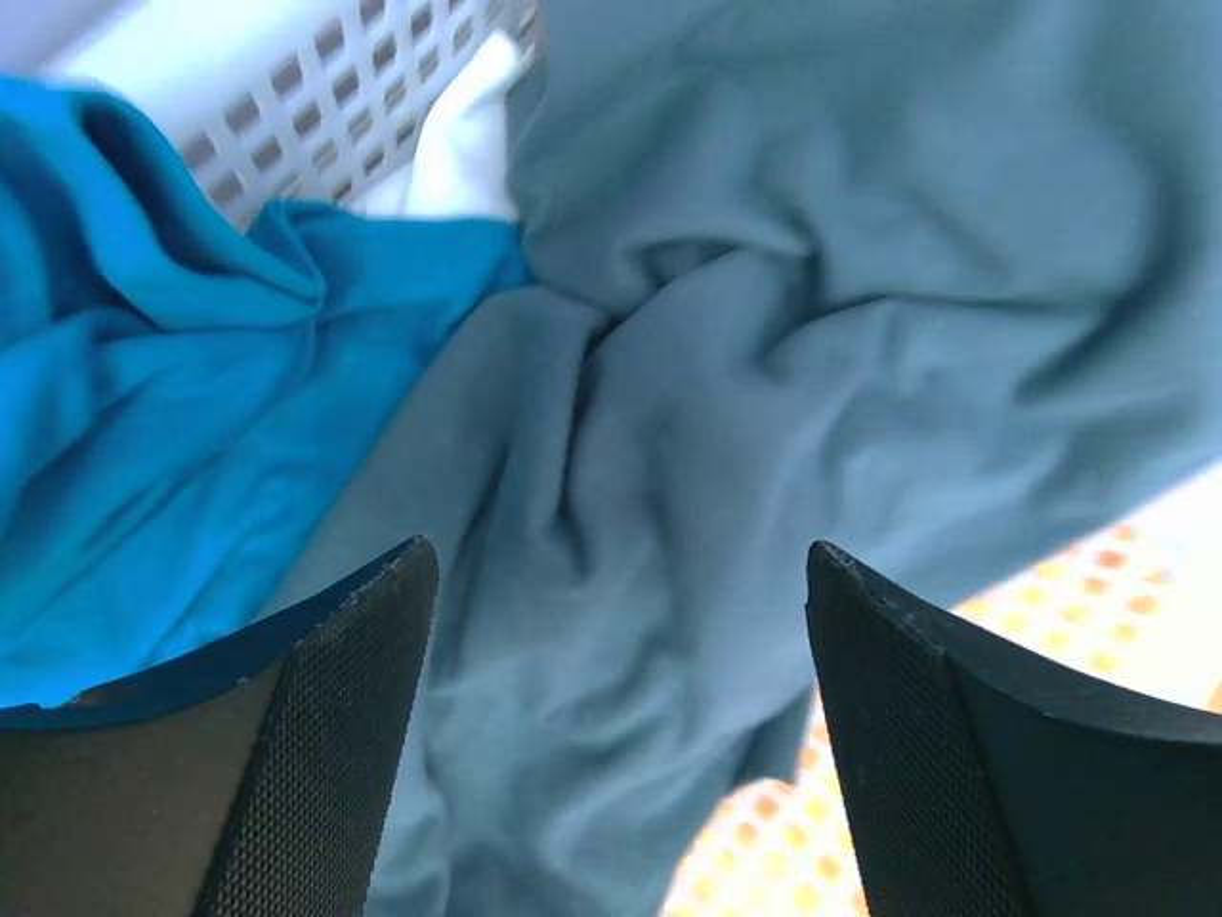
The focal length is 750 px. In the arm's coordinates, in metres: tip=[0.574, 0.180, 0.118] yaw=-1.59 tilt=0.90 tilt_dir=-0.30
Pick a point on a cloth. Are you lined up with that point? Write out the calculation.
Cloth: pixel (201, 377)
Where the gripper would land if lowered straight down: (596, 557)
Gap right in the picture ≈ -0.075 m
Gap up in the picture ≈ 0.035 m
Picture right, in the arm's axes = (cos(yaw), sin(yaw)) = (cos(-1.59), sin(-1.59)) = (-0.019, -1.000)
Picture up, in the arm's axes = (-sin(yaw), cos(yaw)) = (1.000, -0.019)
Move = gap right · picture right + gap up · picture up = -0.075 · (-0.019, -1.000) + 0.035 · (1.000, -0.019) = (0.036, 0.074) m
New position = tip + move = (0.574, 0.180) + (0.036, 0.074) = (0.610, 0.254) m
Length of the move = √(0.036² + 0.074²) = 0.082 m
Lined up (within 0.02 m)? 0.082 ≥ 0.02, so no
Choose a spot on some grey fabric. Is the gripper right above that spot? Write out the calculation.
Grey fabric: pixel (875, 258)
Where the gripper would land if lowered straight down: (596, 557)
Gap right in the picture ≈ 0.070 m
Gap up in the picture ≈ 0.071 m
Picture right, in the arm's axes = (cos(yaw), sin(yaw)) = (cos(-1.59), sin(-1.59)) = (-0.019, -1.000)
Picture up, in the arm's axes = (-sin(yaw), cos(yaw)) = (1.000, -0.019)
Move = gap right · picture right + gap up · picture up = 0.070 · (-0.019, -1.000) + 0.071 · (1.000, -0.019) = (0.070, -0.071) m
New position = tip + move = (0.574, 0.180) + (0.070, -0.071) = (0.644, 0.109) m
Length of the move = √(0.070² + (-0.071)²) = 0.100 m
Lined up (within 0.02 m)? 0.100 ≥ 0.02, so no
